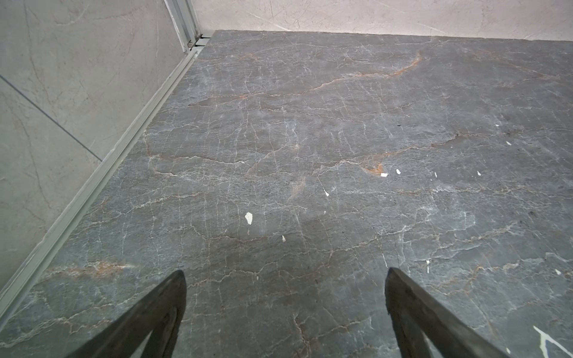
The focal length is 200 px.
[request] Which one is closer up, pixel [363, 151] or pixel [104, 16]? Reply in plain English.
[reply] Pixel [363, 151] is closest.
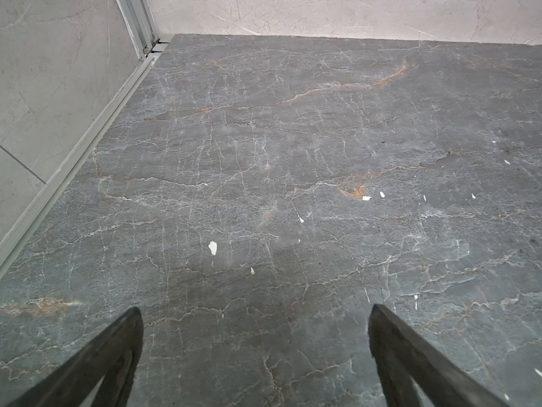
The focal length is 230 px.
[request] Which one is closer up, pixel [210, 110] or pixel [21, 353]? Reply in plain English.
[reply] Pixel [21, 353] is closest.
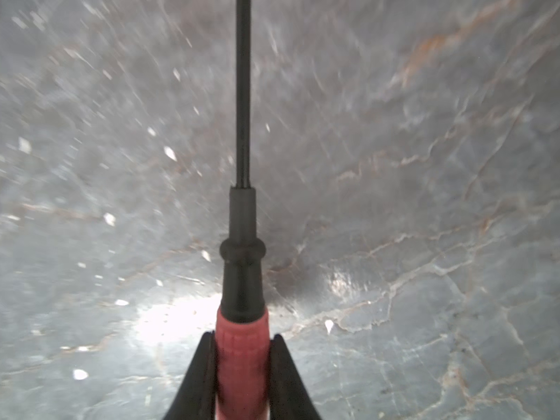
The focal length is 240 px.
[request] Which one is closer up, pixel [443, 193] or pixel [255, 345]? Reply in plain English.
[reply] Pixel [255, 345] is closest.
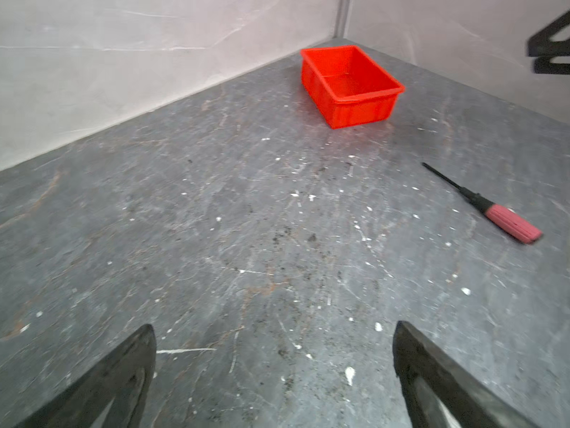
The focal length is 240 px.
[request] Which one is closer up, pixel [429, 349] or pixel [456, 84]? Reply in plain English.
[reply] Pixel [429, 349] is closest.
